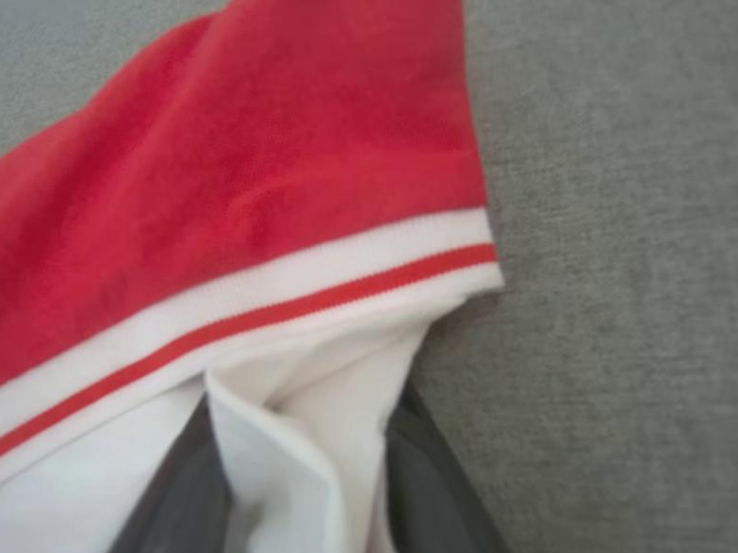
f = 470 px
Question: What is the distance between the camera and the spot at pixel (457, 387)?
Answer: 8.1 cm.

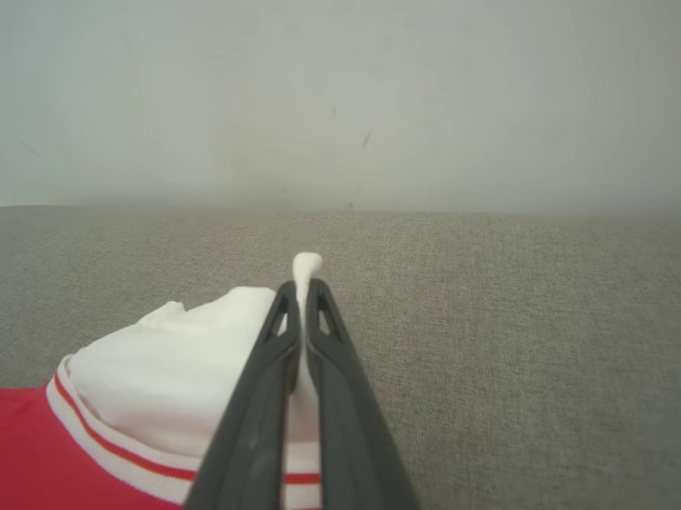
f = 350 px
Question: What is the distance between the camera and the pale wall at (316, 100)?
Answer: 37.3 cm.

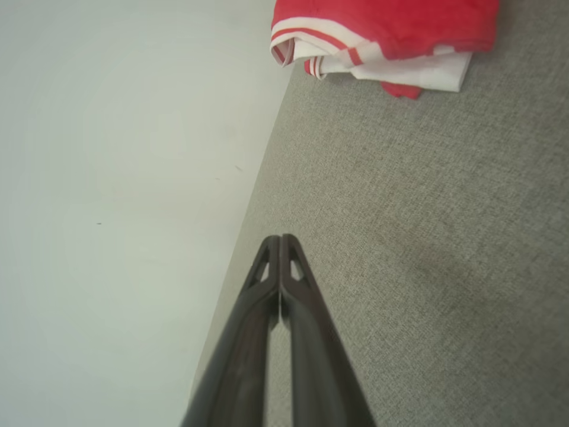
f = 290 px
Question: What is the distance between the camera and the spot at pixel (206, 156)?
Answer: 54.9 cm.

